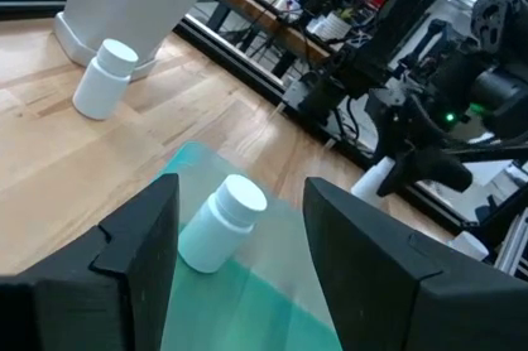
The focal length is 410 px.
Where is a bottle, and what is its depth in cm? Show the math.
Pixel: (108, 75)
Endpoints: (87, 116), (123, 44)
Span in the image = sqrt((123 - 87)**2 + (116 - 44)**2) = 80 px
Physical span ~ 7.9 cm
Distance = focal length * physical span / span in the image = 410 * 7.9 / 80 = 40.5 cm
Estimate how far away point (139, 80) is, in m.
0.536
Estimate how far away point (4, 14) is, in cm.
46.7
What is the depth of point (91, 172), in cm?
34.6
